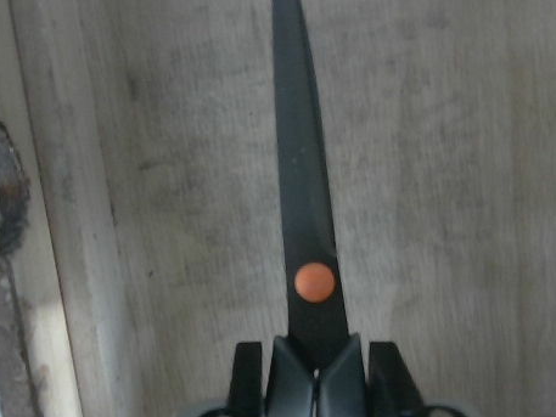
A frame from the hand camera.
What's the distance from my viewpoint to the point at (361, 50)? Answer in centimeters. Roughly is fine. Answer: Roughly 22 cm from the viewpoint.
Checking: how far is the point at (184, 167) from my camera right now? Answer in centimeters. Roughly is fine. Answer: Close to 22 cm.
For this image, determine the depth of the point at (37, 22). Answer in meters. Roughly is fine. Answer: Roughly 0.18 m.
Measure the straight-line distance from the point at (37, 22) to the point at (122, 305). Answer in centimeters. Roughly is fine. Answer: Looks like 10 cm.
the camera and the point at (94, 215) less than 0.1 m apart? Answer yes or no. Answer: no
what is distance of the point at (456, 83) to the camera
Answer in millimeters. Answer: Depth: 216 mm.
